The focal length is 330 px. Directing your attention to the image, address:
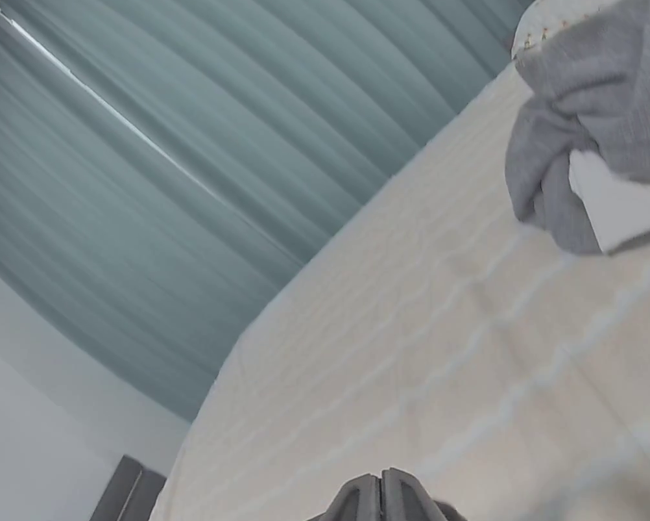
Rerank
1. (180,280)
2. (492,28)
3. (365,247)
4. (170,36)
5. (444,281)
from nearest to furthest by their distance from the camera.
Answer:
(444,281) → (365,247) → (492,28) → (170,36) → (180,280)

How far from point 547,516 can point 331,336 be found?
1.521ft

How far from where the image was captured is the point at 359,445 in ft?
0.973

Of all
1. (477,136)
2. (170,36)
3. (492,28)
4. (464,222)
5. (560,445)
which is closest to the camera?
(560,445)

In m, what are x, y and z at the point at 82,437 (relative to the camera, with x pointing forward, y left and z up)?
(1.800, 1.646, -1.094)

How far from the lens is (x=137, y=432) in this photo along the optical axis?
208.5 cm

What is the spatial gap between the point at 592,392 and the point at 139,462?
258.8cm

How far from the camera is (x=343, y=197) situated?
1.495 meters

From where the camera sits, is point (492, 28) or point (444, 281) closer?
point (444, 281)

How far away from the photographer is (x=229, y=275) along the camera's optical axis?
69.39 inches

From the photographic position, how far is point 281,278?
1702 millimetres

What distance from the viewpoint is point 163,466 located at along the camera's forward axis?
6.753ft

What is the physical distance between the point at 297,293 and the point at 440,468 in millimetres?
949

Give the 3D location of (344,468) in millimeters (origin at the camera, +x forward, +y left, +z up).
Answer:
(290, -14, -201)

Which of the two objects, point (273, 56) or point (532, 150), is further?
point (273, 56)

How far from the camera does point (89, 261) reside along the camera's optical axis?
1.858 metres

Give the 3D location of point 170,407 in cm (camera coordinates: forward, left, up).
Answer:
(234.7, 121.5, -108.9)

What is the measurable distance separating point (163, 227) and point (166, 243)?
0.090 metres

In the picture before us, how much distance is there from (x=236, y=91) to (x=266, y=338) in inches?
41.94

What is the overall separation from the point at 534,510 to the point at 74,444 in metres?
2.605

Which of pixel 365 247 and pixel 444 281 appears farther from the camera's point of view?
pixel 365 247

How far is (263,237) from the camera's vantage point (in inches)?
64.66

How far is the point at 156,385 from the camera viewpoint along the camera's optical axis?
7.377 ft
